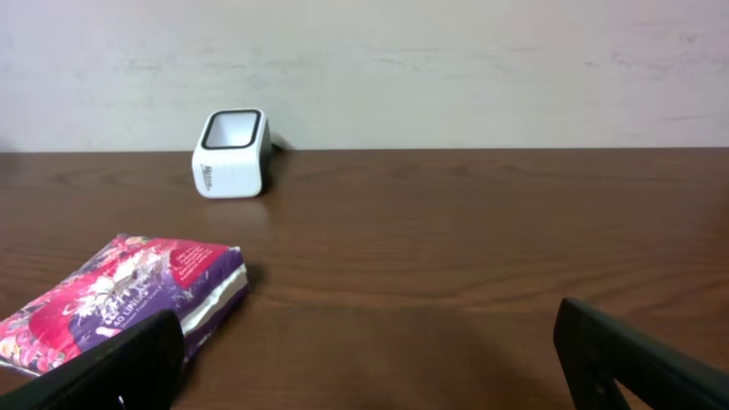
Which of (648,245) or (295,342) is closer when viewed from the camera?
(295,342)

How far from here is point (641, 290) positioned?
31.7 cm

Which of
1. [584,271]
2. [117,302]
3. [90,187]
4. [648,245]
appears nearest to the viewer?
[117,302]

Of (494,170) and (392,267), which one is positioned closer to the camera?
(392,267)

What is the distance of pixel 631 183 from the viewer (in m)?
0.472

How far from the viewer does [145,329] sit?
0.082 m

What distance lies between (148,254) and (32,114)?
0.542 m

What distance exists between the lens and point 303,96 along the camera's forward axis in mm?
569

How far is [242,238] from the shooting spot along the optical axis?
41.3 centimetres

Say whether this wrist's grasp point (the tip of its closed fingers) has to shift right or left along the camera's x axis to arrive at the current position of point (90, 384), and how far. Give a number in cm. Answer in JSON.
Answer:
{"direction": "left", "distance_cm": 4.8}

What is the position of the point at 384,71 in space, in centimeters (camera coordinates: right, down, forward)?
(3.4, -19.3, 54.0)

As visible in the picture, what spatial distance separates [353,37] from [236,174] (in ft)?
0.829

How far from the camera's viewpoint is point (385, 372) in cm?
26.5

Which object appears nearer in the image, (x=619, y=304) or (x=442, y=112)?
(x=619, y=304)

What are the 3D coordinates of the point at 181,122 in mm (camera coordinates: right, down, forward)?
(-297, -134, 609)

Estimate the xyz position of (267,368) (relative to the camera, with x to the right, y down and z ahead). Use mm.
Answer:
(-70, 122, 273)

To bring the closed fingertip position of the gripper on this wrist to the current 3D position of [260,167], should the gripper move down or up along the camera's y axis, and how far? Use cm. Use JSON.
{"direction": "up", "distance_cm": 8.0}

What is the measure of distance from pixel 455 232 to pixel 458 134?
233mm

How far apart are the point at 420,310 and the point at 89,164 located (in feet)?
1.963

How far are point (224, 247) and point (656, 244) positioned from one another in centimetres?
41.6

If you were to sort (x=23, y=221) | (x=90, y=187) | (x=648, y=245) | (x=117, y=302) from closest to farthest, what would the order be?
(x=117, y=302) → (x=648, y=245) → (x=23, y=221) → (x=90, y=187)

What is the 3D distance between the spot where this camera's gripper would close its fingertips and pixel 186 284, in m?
0.220

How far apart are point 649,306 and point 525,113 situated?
0.336 metres

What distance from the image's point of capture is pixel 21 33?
556mm

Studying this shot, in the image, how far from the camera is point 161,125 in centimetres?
61.5

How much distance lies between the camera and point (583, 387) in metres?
0.085

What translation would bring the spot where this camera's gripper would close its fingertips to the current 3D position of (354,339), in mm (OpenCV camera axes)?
(-5, 72, 196)
